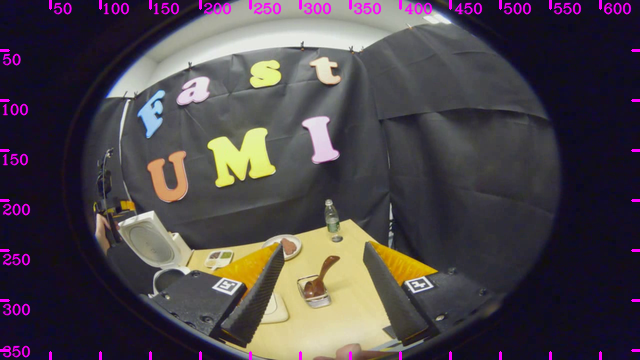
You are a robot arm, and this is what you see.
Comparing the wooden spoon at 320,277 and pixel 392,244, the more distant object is pixel 392,244.
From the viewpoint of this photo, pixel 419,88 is sixty-three centimetres away.
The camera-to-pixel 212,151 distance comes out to seventy-five centimetres.
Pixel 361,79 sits ninety-five centimetres from the camera.
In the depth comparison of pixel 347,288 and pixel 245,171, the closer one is pixel 347,288.
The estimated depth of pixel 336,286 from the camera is forty-two centimetres.
